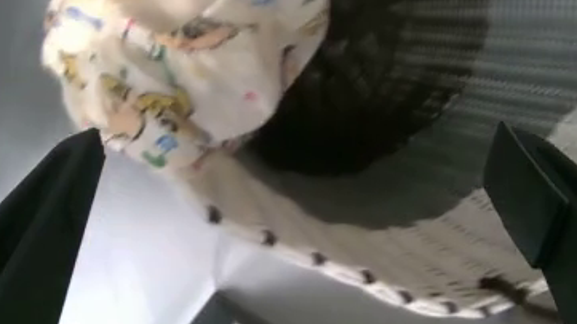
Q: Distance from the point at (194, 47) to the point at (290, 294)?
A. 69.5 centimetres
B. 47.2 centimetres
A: A
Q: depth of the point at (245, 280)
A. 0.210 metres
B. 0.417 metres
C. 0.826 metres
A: C
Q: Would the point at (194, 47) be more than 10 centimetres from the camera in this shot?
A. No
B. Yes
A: B
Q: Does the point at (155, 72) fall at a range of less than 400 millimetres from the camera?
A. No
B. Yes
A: B
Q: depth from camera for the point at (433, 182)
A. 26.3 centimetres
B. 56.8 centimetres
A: B
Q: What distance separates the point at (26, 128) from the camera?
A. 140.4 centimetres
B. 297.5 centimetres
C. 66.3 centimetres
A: C
